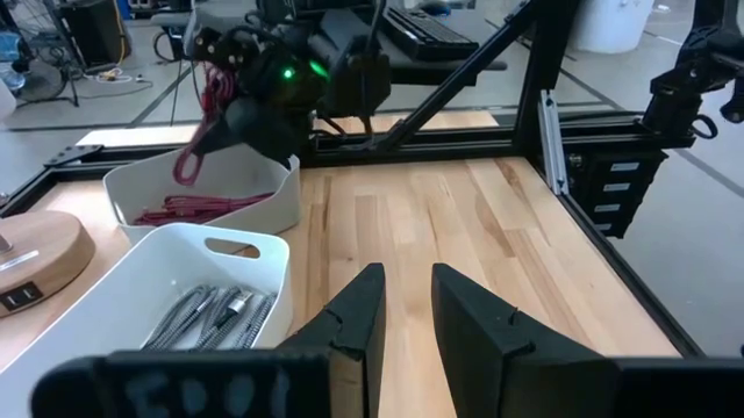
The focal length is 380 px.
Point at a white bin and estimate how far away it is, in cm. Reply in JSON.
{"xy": [238, 174], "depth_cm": 52.2}
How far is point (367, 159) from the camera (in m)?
0.586
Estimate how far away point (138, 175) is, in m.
0.452
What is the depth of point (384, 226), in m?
0.469
